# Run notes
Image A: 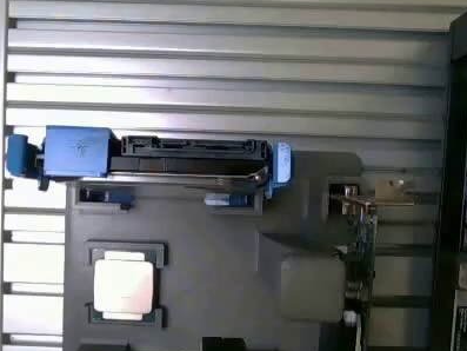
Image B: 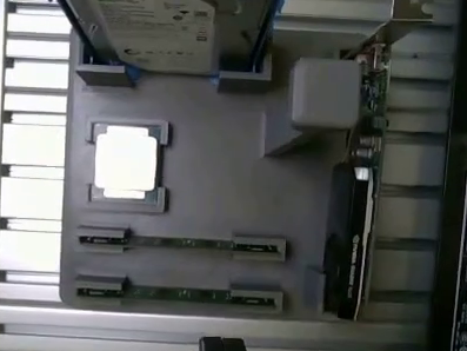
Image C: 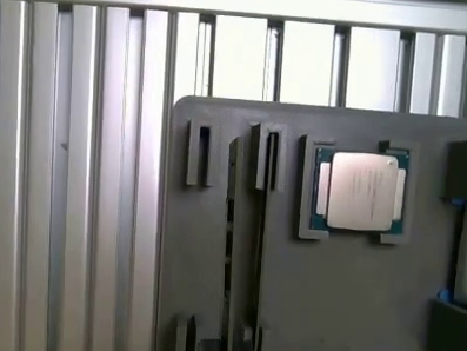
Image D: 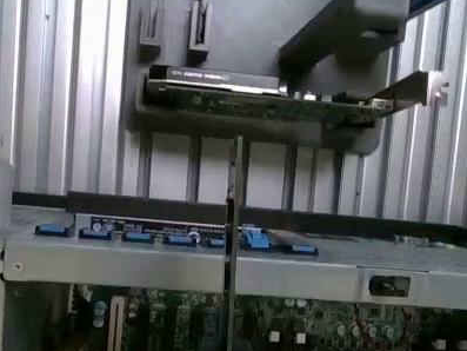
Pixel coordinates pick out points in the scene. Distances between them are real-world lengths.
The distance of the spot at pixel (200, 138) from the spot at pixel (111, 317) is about 16 centimeters.
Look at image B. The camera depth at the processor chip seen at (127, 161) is 32 centimeters.
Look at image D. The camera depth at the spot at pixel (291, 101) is 31 centimeters.
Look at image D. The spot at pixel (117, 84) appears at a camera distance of 36 centimeters.
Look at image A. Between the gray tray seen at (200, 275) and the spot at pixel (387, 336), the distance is 15 centimeters.
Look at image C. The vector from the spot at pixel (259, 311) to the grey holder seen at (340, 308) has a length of 5 centimeters.
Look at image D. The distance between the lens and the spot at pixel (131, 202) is 35 centimeters.
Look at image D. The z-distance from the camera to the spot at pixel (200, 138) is 37 centimeters.
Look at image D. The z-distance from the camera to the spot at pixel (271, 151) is 38 centimeters.
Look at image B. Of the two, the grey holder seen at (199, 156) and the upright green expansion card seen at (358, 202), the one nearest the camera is the upright green expansion card.
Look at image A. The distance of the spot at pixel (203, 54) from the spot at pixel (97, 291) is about 19 centimeters.
